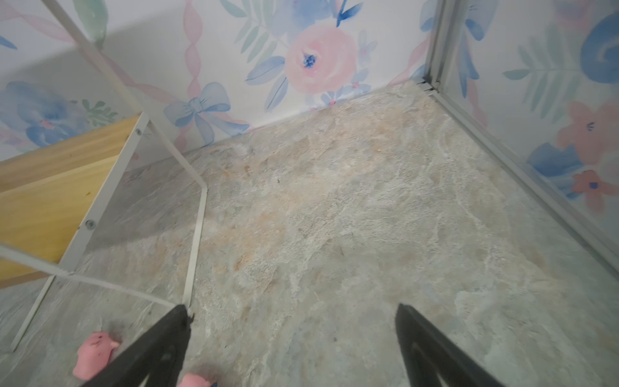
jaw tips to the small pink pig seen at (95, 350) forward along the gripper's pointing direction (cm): 9.2
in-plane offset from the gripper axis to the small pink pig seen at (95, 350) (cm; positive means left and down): +24.5, +18.9
